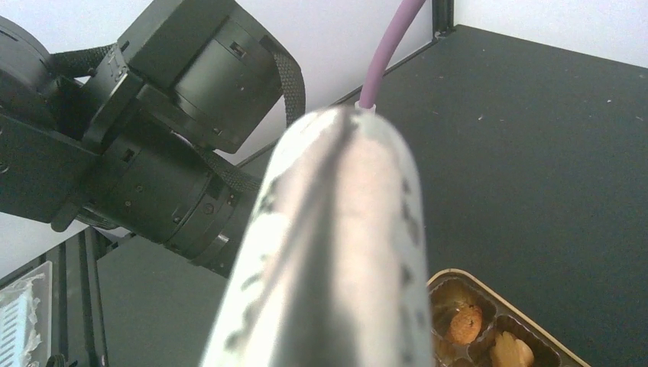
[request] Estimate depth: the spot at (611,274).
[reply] 27.2 cm
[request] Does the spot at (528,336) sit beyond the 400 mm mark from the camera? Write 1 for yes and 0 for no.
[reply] 0
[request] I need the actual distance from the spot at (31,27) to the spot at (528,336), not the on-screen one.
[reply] 54.4 cm
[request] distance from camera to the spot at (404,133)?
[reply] 45.3 cm
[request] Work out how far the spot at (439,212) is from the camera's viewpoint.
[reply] 35.6 cm
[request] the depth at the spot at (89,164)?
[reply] 12.3 cm
